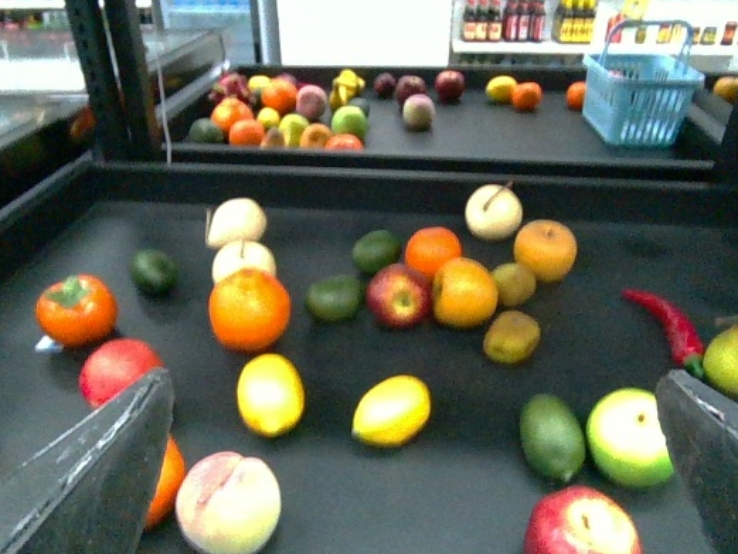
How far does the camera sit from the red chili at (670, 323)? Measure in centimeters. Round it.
71 centimeters
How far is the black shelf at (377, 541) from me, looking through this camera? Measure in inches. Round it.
19 inches
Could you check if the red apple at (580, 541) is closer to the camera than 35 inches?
Yep
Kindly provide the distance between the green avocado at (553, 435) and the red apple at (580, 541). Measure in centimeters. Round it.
13 centimeters
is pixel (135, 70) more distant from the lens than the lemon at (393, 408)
Yep
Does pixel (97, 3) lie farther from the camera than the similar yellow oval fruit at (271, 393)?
Yep
